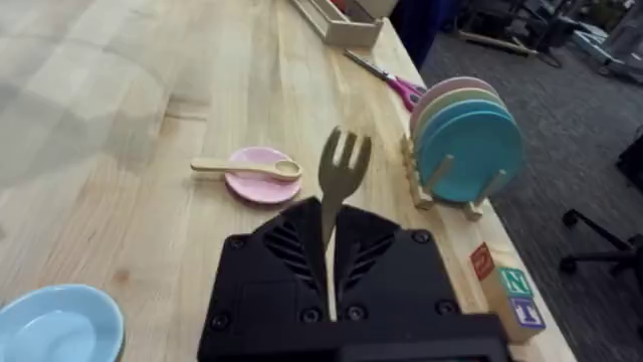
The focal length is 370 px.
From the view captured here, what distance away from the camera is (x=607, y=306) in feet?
5.46

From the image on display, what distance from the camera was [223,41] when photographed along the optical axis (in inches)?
22.19

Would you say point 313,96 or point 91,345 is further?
point 313,96

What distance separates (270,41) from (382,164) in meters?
0.30

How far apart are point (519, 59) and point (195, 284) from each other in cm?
428.6

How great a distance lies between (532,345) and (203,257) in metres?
0.31

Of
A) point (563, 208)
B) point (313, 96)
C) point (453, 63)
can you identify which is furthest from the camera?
point (453, 63)

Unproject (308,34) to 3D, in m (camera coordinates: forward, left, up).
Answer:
(0.672, 0.031, 0.258)

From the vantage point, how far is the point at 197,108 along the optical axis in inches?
17.16

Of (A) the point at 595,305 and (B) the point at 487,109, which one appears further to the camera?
(A) the point at 595,305

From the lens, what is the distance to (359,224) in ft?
0.53

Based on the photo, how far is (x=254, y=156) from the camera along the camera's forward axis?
1.296 ft

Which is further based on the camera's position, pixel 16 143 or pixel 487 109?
pixel 487 109

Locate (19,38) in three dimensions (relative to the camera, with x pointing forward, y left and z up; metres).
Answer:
(0.428, 0.357, 0.160)

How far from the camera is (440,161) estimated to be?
40.4 centimetres

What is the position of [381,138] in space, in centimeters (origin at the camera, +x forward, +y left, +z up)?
(50.6, -7.6, 5.2)

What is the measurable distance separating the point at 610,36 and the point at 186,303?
18.770 feet

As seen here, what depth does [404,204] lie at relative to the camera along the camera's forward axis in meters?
0.42

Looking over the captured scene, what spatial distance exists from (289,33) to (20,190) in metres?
0.48

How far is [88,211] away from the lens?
0.30m

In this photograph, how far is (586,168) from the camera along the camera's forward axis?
2.55 m

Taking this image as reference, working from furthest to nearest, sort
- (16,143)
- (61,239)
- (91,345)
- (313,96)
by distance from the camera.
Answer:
(313,96) → (16,143) → (61,239) → (91,345)

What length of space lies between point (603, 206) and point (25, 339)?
9.115ft
